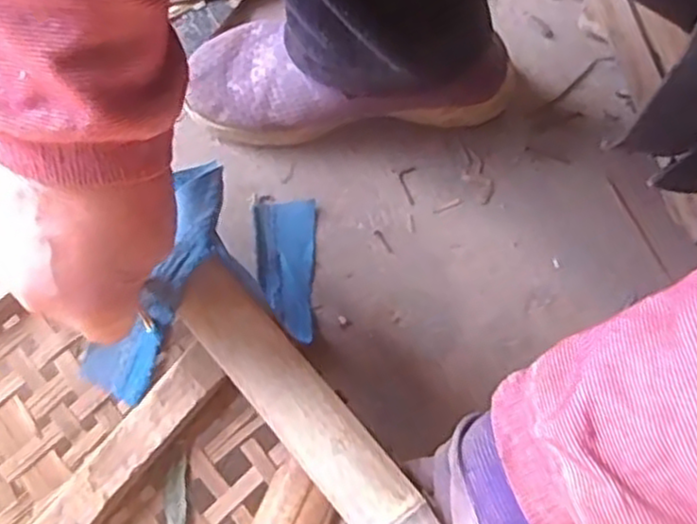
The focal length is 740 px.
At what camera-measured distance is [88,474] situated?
36.2cm

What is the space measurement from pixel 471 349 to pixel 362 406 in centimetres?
8.8

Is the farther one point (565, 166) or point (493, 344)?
point (565, 166)

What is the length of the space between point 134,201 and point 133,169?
0.045ft

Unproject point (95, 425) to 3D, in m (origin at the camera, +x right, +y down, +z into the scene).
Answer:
(-0.130, 0.084, 0.381)

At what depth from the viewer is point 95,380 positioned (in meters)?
0.380

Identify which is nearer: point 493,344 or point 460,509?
point 460,509

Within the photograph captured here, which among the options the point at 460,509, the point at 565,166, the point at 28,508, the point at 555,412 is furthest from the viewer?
the point at 565,166

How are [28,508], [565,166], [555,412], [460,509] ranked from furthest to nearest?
1. [565,166]
2. [28,508]
3. [460,509]
4. [555,412]

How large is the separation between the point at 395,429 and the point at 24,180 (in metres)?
0.309

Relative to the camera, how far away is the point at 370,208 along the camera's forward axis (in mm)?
560

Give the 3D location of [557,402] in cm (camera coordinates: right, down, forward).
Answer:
(7.9, 5.3, 28.1)

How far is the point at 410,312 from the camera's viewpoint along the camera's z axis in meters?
0.536

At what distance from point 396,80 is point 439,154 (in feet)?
0.380

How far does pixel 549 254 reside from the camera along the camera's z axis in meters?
0.557

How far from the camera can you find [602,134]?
0.591 meters

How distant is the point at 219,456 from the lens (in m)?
0.372

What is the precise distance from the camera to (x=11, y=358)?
390 mm

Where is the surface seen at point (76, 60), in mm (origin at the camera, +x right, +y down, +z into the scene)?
(-86, -63, 233)

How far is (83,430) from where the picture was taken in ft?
1.252

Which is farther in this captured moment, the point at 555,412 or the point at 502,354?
the point at 502,354

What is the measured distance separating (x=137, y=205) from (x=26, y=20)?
0.078 meters

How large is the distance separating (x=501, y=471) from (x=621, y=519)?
0.054 metres
